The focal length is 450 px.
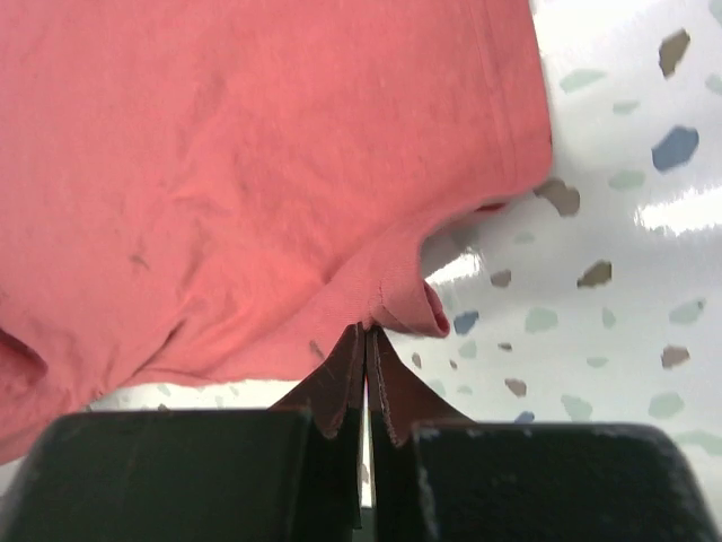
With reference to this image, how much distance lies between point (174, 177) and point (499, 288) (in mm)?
205

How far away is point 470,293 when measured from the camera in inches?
8.24

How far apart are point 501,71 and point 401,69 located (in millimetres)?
42

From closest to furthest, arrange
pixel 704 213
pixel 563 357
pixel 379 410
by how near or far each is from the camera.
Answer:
pixel 379 410 → pixel 704 213 → pixel 563 357

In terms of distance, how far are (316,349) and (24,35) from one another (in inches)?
11.42

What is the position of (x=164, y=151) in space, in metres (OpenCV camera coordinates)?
(-0.126, -0.077, 0.269)

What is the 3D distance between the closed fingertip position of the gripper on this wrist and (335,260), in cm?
9.4

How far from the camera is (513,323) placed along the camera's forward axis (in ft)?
0.67

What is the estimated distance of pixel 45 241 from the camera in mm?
363

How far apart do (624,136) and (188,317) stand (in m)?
0.28

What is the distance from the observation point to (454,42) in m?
0.17

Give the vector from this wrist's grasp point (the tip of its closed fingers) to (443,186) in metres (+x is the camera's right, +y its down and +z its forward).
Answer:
(0.034, -0.058, 0.047)

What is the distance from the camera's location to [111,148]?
0.954 ft

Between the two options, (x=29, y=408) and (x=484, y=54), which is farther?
(x=29, y=408)

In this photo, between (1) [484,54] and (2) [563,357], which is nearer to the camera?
(1) [484,54]

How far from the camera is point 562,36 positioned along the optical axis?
15.8cm

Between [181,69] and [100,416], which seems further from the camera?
[181,69]

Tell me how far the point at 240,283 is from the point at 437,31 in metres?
0.18

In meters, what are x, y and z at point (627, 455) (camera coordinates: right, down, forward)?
(0.018, 0.013, 0.031)

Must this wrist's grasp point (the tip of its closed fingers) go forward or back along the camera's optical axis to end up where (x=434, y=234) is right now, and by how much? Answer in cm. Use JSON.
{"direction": "forward", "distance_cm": 5.8}

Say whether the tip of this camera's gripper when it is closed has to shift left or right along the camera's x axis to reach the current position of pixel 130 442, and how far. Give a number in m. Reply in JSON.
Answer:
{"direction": "left", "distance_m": 0.016}

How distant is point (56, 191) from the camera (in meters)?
0.34

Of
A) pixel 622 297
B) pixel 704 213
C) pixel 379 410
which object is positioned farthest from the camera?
pixel 622 297

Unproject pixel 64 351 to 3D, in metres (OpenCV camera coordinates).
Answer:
(-0.274, 0.066, 0.394)

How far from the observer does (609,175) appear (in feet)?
0.55

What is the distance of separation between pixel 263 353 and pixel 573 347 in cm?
16.9

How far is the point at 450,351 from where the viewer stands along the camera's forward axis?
225 millimetres
